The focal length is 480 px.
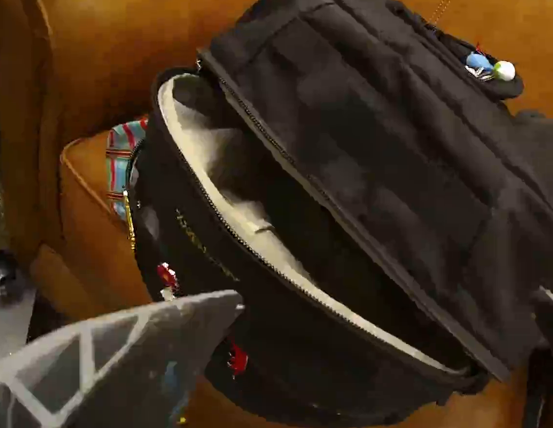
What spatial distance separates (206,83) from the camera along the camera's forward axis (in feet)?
0.94

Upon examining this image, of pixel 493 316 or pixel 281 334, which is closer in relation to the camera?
pixel 493 316

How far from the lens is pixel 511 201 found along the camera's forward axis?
0.19 m

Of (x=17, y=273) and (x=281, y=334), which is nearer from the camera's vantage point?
(x=281, y=334)

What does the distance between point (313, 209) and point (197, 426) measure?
500mm

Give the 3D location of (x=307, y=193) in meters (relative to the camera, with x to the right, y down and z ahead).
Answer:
(0.014, -0.010, 0.233)

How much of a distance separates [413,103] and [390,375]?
13.0 cm

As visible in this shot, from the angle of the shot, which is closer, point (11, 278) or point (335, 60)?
point (335, 60)

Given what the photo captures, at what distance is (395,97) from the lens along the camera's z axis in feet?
0.68

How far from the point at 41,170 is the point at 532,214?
54.1 centimetres

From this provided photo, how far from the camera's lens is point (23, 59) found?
0.48m

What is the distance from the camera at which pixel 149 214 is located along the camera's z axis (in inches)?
11.52

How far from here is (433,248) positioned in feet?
0.67

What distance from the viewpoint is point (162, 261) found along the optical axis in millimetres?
289

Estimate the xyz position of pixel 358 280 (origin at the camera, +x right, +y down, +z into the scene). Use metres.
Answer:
(0.038, 0.033, 0.229)

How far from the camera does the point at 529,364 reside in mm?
467

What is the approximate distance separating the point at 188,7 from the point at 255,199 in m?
0.34

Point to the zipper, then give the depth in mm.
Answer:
[288, 283], 222 mm
